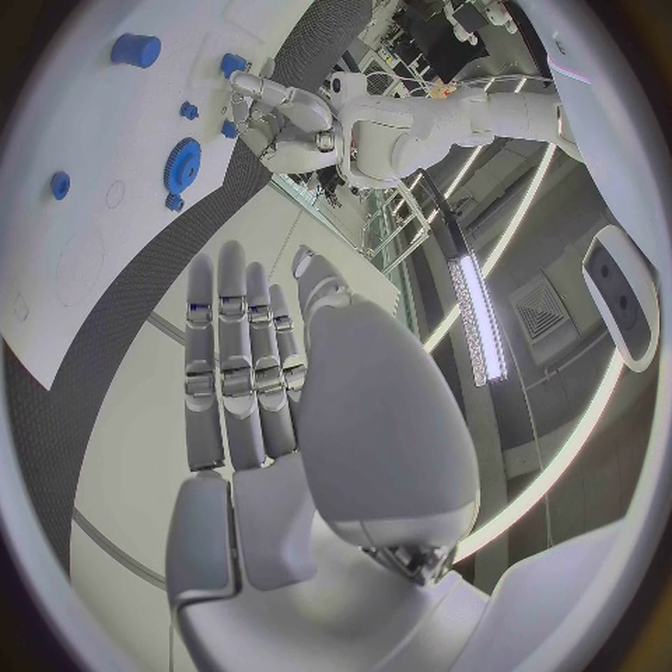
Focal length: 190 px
Operator: the depth at the point at 476,234?
Robot: around 2.53 m
Operator: How far away from the viewer does the point at 480,228 sit?
Robot: around 2.45 m
Operator: What's the camera depth reading for the point at 490,450?
Robot: around 1.50 m
Operator: Report the depth value at the point at 443,277.
Robot: around 2.53 m
